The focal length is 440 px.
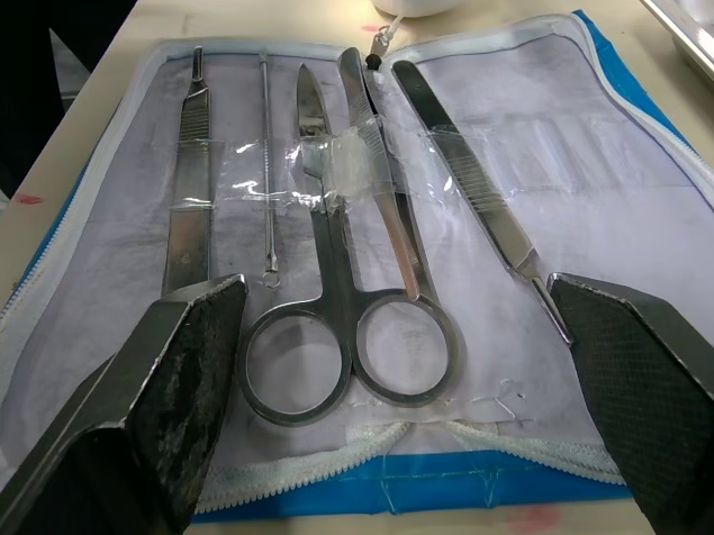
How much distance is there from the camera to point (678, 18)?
16.0 cm

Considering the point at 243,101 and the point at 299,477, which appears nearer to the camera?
the point at 299,477

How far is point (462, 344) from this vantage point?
0.09 m

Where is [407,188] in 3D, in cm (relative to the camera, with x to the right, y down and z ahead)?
(1.3, -2.1, 11.6)

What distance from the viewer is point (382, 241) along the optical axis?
0.355ft

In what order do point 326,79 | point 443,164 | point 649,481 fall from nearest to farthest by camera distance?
point 649,481 < point 443,164 < point 326,79

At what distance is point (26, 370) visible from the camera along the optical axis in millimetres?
83

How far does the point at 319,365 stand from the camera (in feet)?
0.30

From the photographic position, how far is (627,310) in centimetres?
7.2

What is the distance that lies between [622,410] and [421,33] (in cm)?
15.9

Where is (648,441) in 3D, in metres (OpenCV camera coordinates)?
(0.046, 0.027, 0.068)

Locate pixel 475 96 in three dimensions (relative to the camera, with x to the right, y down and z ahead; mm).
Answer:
(39, -56, 143)

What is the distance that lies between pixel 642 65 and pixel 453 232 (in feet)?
0.41

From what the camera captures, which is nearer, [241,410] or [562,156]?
[241,410]

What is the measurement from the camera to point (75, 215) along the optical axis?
4.22 inches

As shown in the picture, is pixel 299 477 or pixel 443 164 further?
pixel 443 164

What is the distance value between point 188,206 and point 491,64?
0.11 m

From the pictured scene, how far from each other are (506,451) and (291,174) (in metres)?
0.09

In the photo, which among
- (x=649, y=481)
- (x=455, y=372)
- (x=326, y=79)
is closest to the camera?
(x=649, y=481)

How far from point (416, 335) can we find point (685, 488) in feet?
0.16

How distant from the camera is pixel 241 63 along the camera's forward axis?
154 millimetres

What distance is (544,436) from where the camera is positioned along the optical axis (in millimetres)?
81

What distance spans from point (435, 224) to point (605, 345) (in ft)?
0.15
